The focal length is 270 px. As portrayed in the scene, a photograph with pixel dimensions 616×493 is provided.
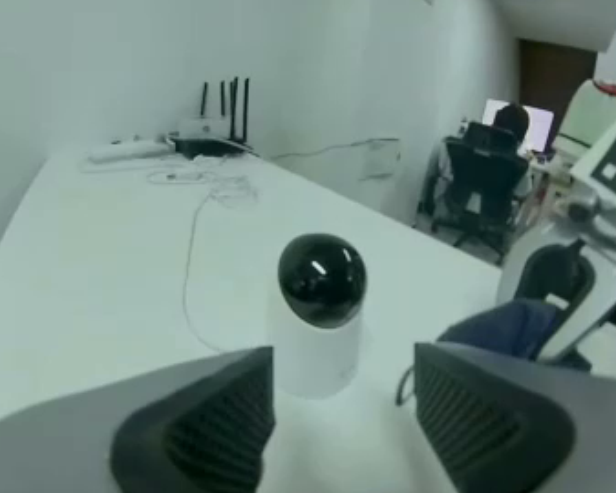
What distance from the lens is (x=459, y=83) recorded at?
1.919 meters

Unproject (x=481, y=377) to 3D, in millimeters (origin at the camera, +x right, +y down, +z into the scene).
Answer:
(44, 35, 61)

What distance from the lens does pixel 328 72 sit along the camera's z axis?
1046 mm

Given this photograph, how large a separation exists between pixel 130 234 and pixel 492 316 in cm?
43.0

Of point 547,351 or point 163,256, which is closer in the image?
point 547,351

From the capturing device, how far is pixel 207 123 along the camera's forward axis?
71.3 centimetres

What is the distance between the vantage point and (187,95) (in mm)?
830

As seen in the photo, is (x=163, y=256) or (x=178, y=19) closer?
(x=163, y=256)

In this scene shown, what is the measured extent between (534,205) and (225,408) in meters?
2.352

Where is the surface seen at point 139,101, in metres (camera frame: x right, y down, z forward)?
(-0.552, -0.451, 0.744)

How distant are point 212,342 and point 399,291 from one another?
0.671 feet

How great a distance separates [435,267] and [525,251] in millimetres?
160

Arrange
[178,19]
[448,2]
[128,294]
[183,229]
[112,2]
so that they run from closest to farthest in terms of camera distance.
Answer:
1. [128,294]
2. [183,229]
3. [112,2]
4. [178,19]
5. [448,2]

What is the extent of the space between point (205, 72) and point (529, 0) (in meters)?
3.536

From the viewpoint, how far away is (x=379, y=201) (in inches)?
58.56

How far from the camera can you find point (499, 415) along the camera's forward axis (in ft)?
0.156

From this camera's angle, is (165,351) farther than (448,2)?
No

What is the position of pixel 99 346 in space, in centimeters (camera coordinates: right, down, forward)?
(-17.6, 8.7, 20.2)

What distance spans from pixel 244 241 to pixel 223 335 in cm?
16.4

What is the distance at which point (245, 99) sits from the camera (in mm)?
757

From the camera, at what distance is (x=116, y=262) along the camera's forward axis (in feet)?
0.989

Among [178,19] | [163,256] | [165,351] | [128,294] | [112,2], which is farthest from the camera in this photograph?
[178,19]

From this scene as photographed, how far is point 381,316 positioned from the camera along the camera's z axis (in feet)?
0.891
